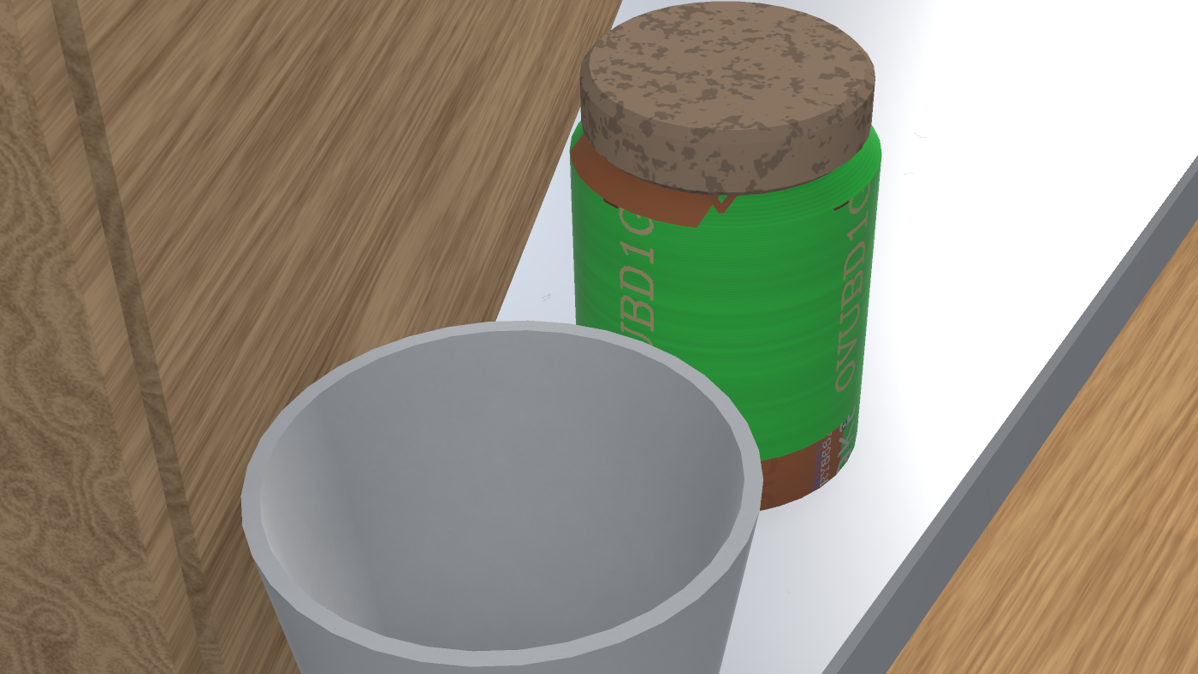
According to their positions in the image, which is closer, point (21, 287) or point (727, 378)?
point (21, 287)

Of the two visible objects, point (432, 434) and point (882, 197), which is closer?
point (432, 434)

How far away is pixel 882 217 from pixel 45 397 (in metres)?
0.304

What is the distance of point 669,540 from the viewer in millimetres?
313

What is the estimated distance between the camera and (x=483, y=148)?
1.403ft

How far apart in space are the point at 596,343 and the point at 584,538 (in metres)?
0.043

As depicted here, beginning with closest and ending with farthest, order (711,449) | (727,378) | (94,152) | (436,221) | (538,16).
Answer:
(94,152)
(711,449)
(727,378)
(436,221)
(538,16)

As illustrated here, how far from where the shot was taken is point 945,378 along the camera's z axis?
43.5 centimetres

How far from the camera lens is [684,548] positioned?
12.18 inches

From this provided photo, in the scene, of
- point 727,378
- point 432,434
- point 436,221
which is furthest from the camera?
point 436,221

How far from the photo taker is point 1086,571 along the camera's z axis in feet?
4.738

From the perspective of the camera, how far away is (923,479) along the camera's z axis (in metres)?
0.404

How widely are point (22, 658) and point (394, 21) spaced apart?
5.62 inches

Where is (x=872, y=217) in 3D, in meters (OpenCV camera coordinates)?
(0.058, -0.025, 0.365)

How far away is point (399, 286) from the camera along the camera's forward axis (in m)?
0.364

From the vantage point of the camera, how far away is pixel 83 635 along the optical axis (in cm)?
27.0

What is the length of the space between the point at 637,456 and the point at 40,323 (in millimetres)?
118

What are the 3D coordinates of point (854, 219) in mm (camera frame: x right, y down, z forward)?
(53, -24, 354)

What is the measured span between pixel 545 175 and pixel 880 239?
0.100 meters

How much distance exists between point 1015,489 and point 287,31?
132.8 cm

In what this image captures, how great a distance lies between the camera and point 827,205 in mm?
347

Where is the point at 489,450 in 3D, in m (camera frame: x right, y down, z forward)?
(-0.021, 0.021, 0.321)

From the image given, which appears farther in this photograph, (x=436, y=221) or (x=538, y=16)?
(x=538, y=16)
